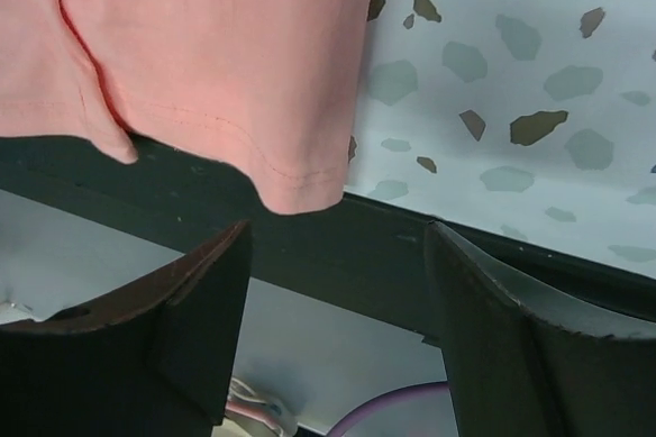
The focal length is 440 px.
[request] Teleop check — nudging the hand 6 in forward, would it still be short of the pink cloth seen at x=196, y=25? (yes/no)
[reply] No
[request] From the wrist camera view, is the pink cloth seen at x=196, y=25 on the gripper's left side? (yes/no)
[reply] Yes
